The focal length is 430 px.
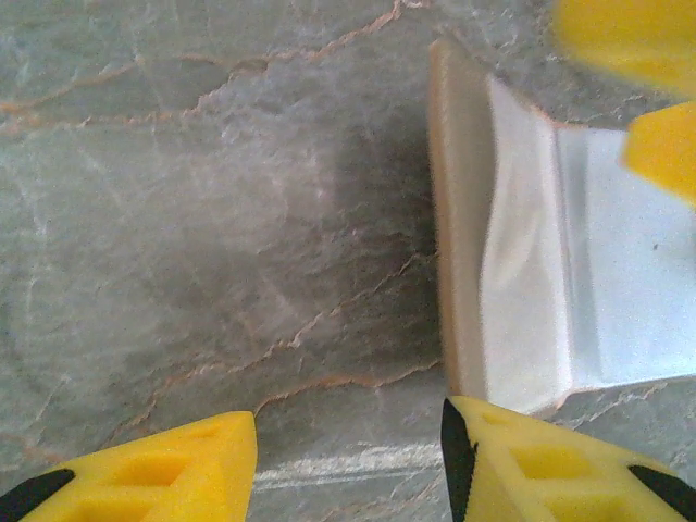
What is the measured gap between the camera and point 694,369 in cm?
17.4

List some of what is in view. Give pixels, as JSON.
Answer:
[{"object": "card holder", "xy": [510, 262]}]

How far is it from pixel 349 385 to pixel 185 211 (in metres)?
0.07

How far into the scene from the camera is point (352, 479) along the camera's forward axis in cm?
13.5

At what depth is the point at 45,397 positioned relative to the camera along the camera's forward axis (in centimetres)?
11.2

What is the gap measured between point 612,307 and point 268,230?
0.437 ft

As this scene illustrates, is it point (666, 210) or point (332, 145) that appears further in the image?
point (666, 210)

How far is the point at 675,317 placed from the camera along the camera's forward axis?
0.561 ft

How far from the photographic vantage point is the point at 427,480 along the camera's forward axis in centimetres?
14.3

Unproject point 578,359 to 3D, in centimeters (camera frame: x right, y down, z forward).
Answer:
(8.7, 3.6, 15.7)

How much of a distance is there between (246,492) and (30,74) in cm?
12.0

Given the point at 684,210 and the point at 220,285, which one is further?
the point at 684,210

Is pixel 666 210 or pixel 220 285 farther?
pixel 666 210

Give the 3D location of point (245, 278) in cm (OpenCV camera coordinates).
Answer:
(-2.9, 0.5, 12.9)

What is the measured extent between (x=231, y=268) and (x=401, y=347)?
61 mm

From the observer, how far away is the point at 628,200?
167mm

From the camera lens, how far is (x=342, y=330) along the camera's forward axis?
0.449ft

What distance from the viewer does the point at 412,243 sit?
14.6 centimetres
